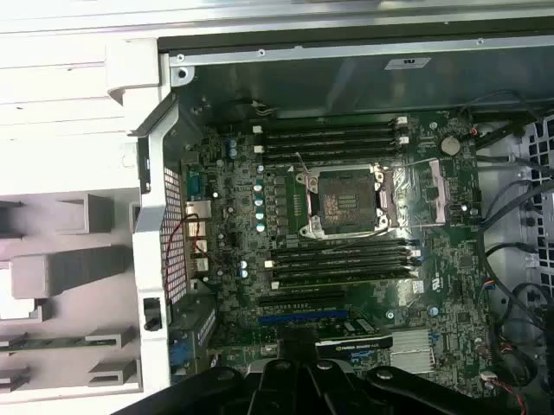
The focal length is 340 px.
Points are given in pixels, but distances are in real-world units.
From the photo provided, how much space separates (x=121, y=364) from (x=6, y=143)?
0.889ft

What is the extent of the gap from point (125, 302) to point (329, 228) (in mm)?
229

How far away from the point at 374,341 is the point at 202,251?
177 mm

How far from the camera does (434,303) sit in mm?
358

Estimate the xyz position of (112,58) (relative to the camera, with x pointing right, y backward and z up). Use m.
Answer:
(-0.102, -0.209, 0.095)

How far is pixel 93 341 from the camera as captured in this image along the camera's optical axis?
0.345 metres

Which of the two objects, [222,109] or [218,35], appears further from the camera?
[222,109]

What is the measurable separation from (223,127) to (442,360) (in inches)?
13.21

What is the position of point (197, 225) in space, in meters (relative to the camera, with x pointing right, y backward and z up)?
(-0.076, -0.328, -0.013)

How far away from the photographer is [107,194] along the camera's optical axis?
36.8 cm

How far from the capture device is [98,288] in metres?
0.362

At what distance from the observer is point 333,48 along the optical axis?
0.695ft

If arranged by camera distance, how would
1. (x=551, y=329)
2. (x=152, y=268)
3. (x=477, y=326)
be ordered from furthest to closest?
(x=477, y=326)
(x=551, y=329)
(x=152, y=268)

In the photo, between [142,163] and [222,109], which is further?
[222,109]

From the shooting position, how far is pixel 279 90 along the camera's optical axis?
282 mm

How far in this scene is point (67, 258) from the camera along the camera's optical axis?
254mm

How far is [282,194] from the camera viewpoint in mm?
352

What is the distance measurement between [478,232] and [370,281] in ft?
0.406

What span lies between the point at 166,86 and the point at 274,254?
7.50 inches

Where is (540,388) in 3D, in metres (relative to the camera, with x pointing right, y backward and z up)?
(0.274, -0.352, -0.184)

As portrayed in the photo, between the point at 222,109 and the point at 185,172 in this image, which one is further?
the point at 185,172

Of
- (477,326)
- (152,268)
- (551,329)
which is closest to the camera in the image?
(152,268)

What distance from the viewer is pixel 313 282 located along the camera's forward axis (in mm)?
354
